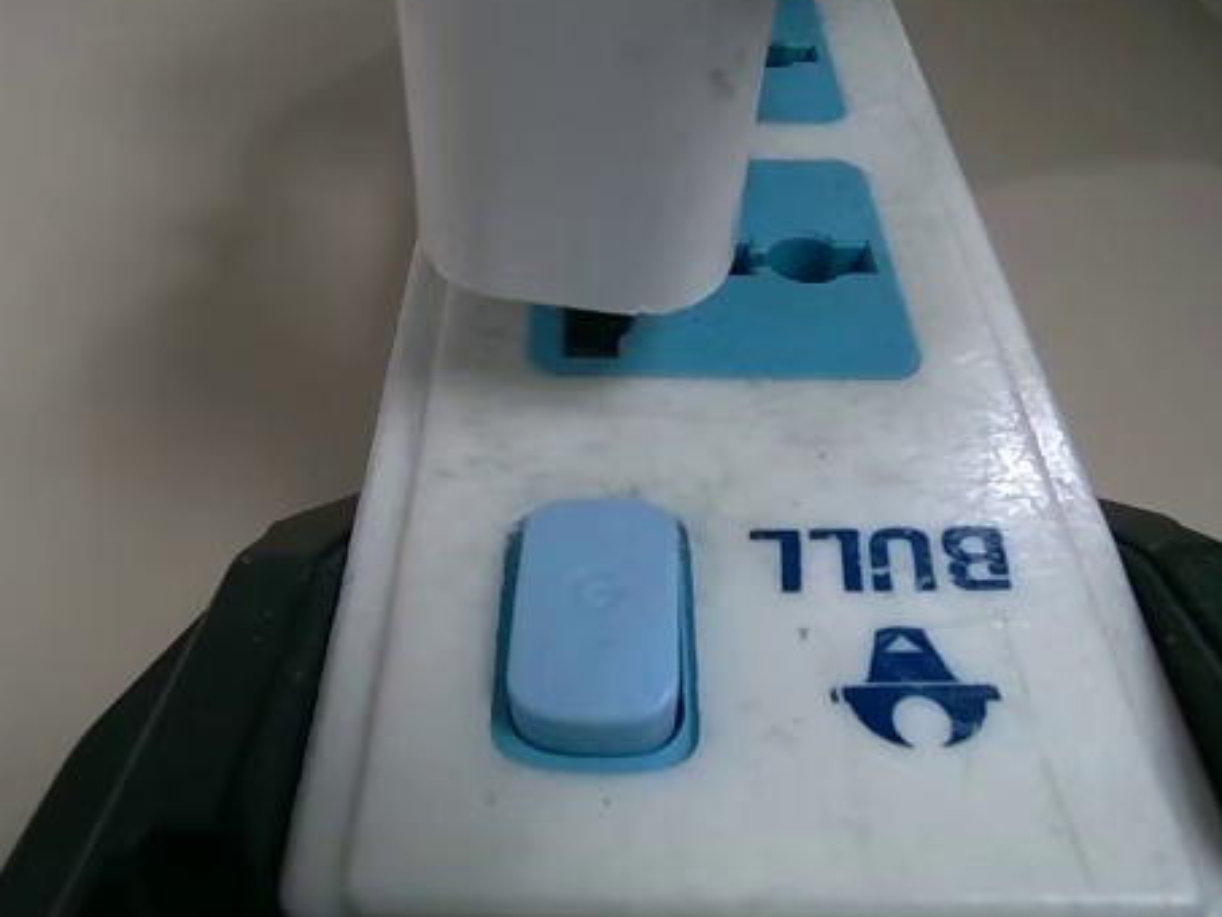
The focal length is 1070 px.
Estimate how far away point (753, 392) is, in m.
0.085
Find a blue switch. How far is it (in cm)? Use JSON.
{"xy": [594, 656], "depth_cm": 6.7}
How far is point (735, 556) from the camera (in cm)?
7.3
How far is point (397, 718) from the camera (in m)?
0.066
